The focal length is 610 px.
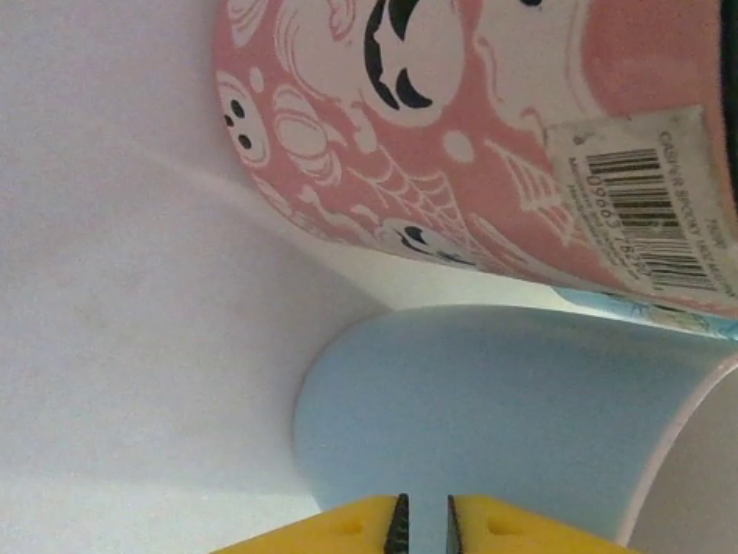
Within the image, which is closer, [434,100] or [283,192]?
[434,100]

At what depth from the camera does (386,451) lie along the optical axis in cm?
13.2

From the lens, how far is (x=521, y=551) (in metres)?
0.068

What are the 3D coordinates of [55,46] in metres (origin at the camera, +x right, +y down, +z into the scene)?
(-0.061, -0.045, 0.126)

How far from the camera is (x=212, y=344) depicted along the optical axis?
15.3 centimetres

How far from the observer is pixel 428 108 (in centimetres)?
8.4

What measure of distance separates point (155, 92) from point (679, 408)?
0.399 ft

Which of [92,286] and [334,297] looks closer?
[92,286]

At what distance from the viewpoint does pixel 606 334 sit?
0.119m

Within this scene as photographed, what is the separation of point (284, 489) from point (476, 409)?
75 mm

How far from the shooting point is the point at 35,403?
0.132 m

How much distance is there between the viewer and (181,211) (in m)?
0.144

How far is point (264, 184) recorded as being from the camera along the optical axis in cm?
14.3

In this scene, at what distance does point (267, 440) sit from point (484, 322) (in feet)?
0.225

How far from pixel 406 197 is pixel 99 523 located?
0.344 feet

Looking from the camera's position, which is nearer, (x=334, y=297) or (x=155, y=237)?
(x=155, y=237)

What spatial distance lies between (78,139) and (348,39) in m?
0.068

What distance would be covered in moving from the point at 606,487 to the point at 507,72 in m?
0.066

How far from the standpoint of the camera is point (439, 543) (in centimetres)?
11.3

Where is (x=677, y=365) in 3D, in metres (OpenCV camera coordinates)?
(0.054, 0.016, 0.103)

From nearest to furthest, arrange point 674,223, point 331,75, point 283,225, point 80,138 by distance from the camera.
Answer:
point 674,223, point 331,75, point 80,138, point 283,225

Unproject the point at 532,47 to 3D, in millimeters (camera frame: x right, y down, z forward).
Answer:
(18, -25, 67)

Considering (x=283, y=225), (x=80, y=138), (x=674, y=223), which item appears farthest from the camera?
(x=283, y=225)
